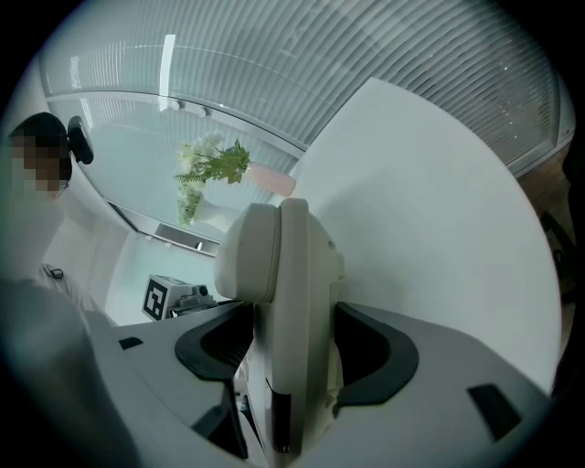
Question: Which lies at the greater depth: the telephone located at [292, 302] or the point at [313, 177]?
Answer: point at [313, 177]

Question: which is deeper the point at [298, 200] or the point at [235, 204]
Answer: point at [235, 204]

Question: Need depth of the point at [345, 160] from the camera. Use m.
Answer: 0.186

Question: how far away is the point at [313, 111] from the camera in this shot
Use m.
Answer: 0.294

